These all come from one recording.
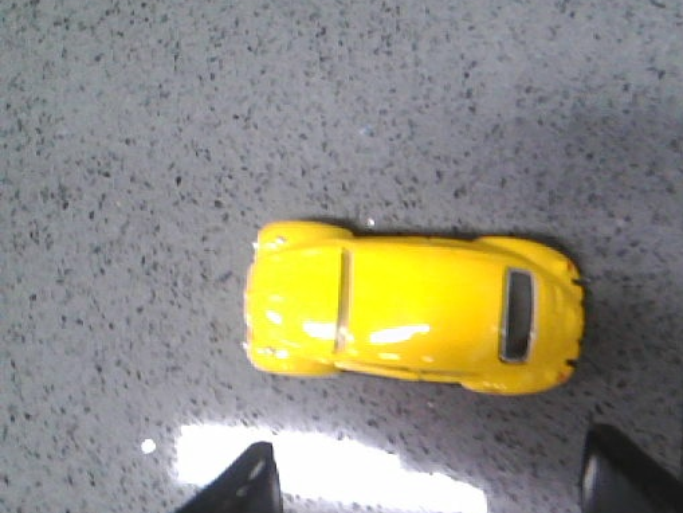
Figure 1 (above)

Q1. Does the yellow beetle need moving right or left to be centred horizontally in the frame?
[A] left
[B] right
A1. A

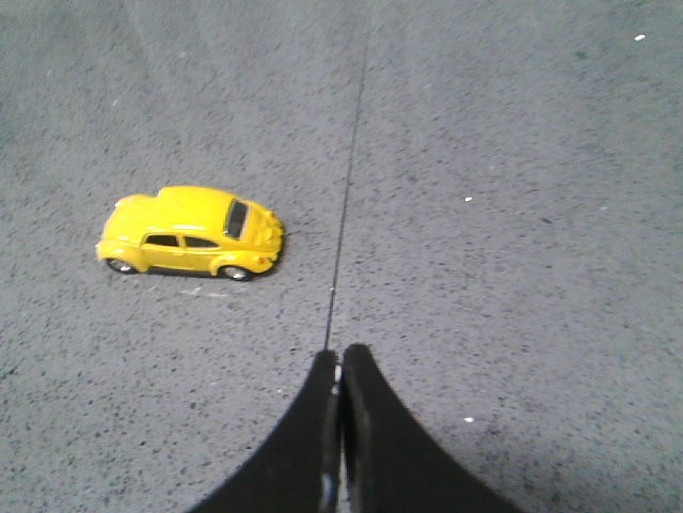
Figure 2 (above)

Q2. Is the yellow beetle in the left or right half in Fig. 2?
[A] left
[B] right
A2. A

